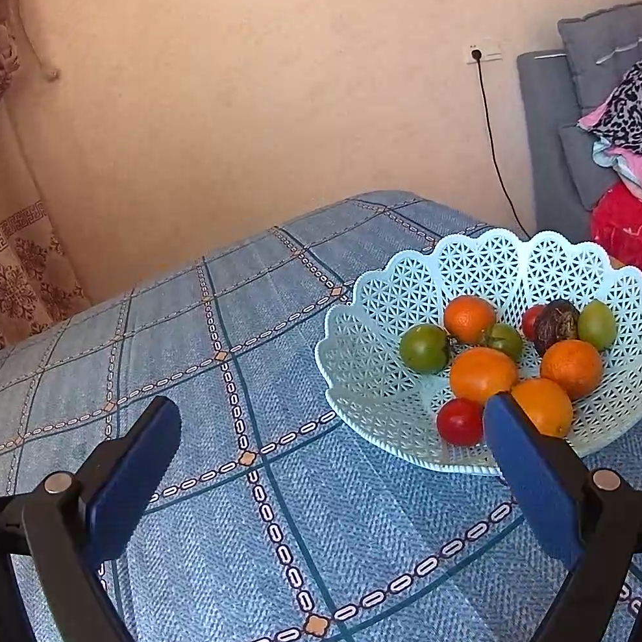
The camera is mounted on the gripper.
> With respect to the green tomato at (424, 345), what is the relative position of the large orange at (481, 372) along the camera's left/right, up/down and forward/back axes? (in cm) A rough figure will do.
right by 3 cm, down by 1 cm and back by 4 cm
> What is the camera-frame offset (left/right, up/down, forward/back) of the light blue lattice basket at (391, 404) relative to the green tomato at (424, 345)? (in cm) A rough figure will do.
left by 2 cm, down by 4 cm and back by 1 cm
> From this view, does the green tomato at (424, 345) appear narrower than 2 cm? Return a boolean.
false
